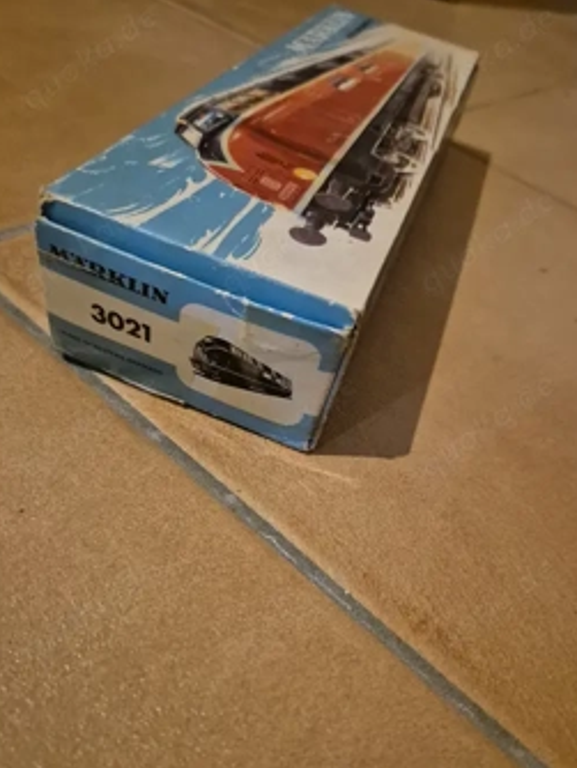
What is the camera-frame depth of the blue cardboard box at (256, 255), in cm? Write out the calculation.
Edge pixels: (340, 7), (172, 401)
Actual size across the view ≈ 16.5 cm
Apparent size = √((340 - 172)² + (401 - 7)²) = 428 px
Focal length ≈ 610 px
Distance = focal length × actual size / apparent size = 610 × 16.5 / 428 = 23.5 cm
